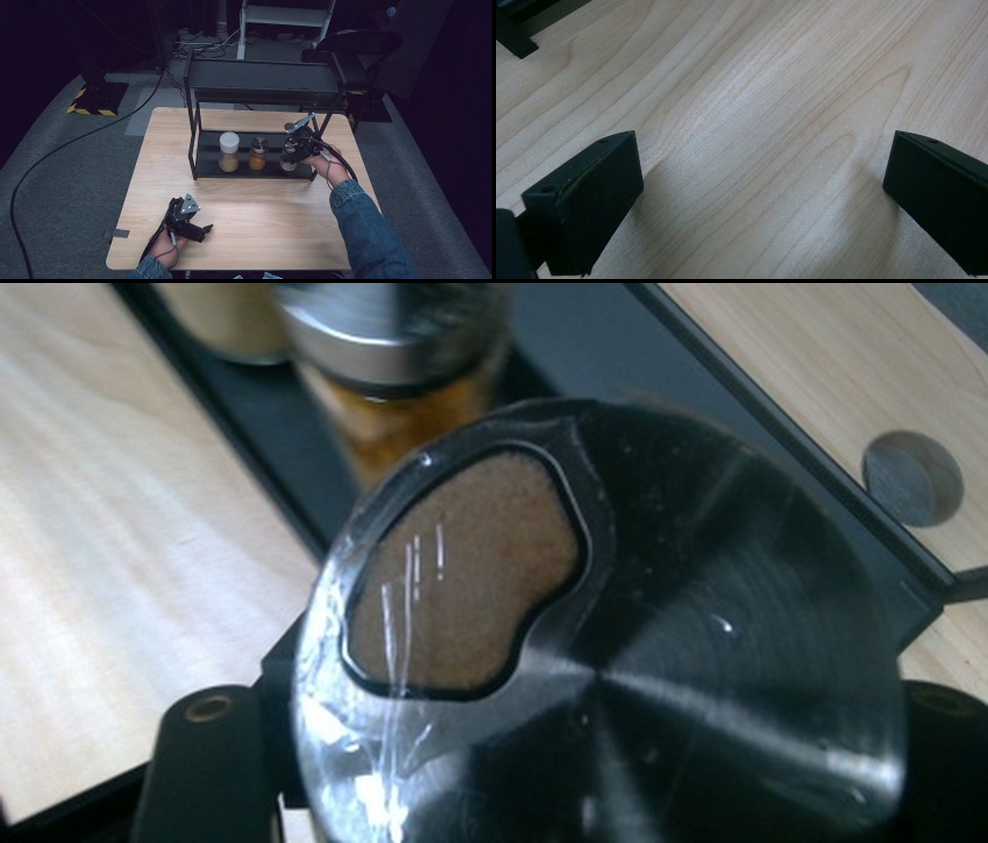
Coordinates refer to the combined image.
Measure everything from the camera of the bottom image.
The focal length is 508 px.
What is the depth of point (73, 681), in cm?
20.6
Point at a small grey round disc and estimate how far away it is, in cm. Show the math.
Location: (912, 479)
Edges: (875, 439), (951, 515)
Size in pixels = sqrt((951 - 875)^2 + (515 - 439)^2) = 107 px
Actual size ≈ 5.2 cm
Distance from the camera = focal length * actual size / size in pixels = 508 * 5.2 / 107 = 24.7 cm
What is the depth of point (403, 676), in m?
0.067
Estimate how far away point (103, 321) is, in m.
0.241
